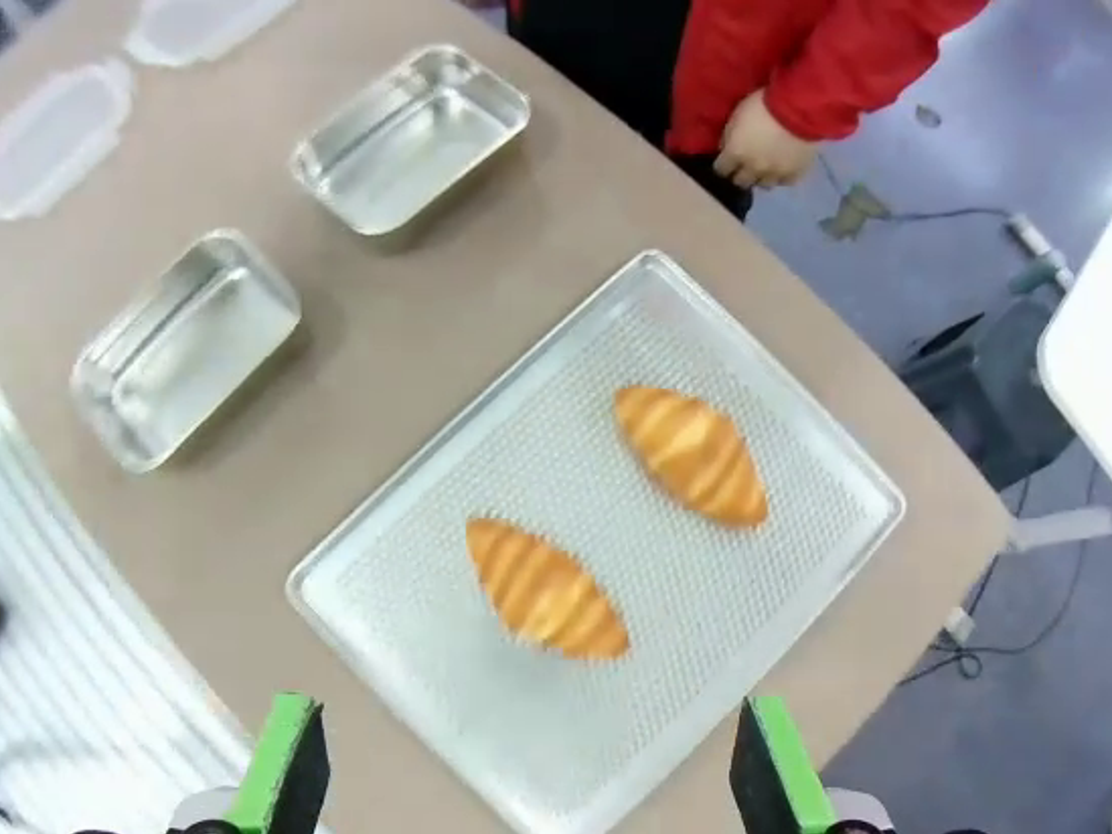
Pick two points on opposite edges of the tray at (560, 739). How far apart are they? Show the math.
Actual size ≈ 41.1 cm
Edge pixels: (418, 733), (787, 372)
Apparent size = √((787 − 418)² + (733 − 372)²) = 516 px
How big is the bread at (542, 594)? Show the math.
Actual size ≈ 14.1 cm
Edge pixels: (469, 522), (607, 659)
Apparent size = √((607 − 469)² + (659 − 522)²) = 194 px
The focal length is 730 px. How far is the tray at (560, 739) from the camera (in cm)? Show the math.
Distance = focal length × actual size / apparent size = 730 × 41.1 / 516 = 58.1 cm
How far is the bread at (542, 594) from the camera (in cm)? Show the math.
Distance = focal length × actual size / apparent size = 730 × 14.1 / 194 = 53.1 cm
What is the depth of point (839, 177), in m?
1.592
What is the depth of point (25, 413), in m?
0.561
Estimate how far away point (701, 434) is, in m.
0.518
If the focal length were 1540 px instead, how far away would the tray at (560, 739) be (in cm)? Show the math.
Distance = focal length × actual size / apparent size = 1540 × 41.1 / 516 = 122.7 cm
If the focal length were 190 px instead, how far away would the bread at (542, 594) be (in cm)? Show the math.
Distance = focal length × actual size / apparent size = 190 × 14.1 / 194 = 13.8 cm
